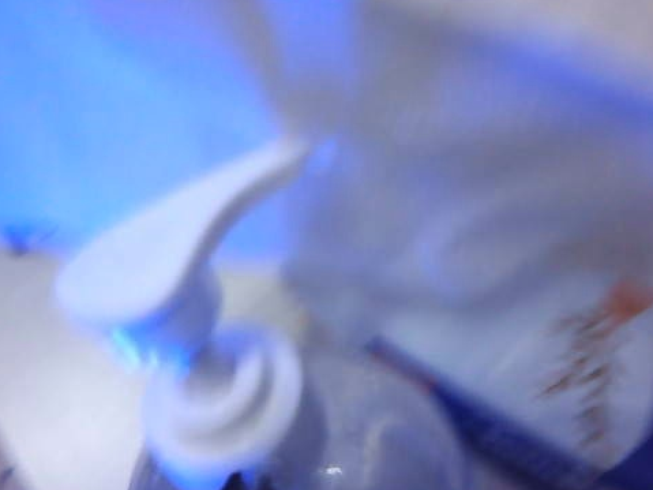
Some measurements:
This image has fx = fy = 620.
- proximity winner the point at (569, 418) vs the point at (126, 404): the point at (569, 418)
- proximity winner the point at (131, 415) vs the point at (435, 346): the point at (435, 346)
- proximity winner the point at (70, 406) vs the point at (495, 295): the point at (495, 295)
